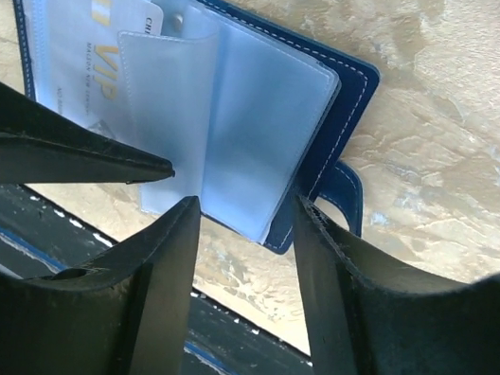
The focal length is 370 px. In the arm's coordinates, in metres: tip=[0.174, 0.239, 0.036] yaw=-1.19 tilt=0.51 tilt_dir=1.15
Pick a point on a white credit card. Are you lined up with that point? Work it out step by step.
White credit card: at (83, 41)
Spot straight below the gripper: (258, 182)
Error right in the image: about -0.076 m
Error up in the image: about 0.056 m
Image right, in the arm's axes = (cos(yaw), sin(yaw)) = (cos(-1.19), sin(-1.19)) = (0.372, -0.928)
Image up, in the arm's axes = (-sin(yaw), cos(yaw)) = (0.928, 0.372)
Move = error right * image right + error up * image up = -0.076 * (0.372, -0.928) + 0.056 * (0.928, 0.372) = (0.024, 0.091) m
New position = tip + move = (0.174, 0.239) + (0.024, 0.091) = (0.198, 0.330) m
Distance to move = sqrt(0.024^2 + 0.091^2) = 0.094 m
Lined up (within 0.02 m)? 0.094 >= 0.02, so no
